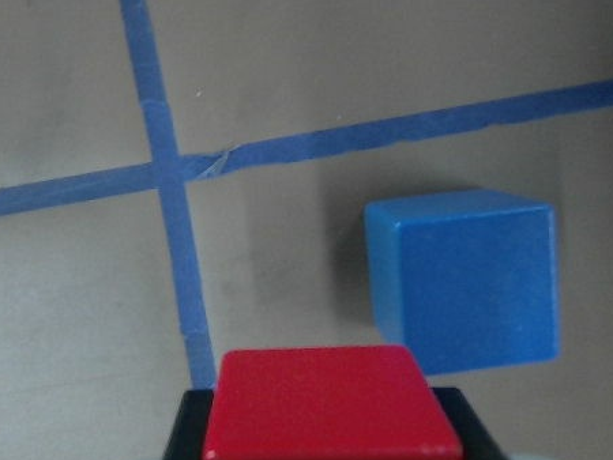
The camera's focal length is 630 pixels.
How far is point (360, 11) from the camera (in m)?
0.230
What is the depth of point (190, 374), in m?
0.243
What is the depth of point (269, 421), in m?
0.127
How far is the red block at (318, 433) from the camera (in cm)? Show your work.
Real span ≈ 4.9 cm
Edge pixels: (206, 433), (457, 433)
Span in pixels = 457 - 206 = 251 px
Depth = focal length · real span / span in pixels = 630 · 4.9 / 251 = 12.3 cm
